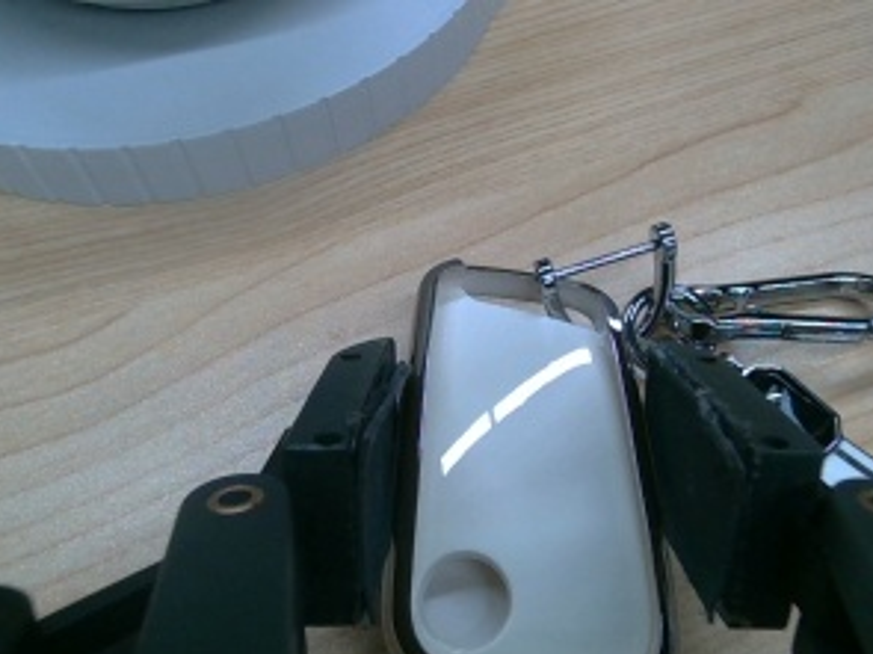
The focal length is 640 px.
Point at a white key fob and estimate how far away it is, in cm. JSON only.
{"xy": [525, 617], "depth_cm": 7.5}
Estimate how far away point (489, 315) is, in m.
0.099
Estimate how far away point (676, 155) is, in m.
0.144
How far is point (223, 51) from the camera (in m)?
0.140
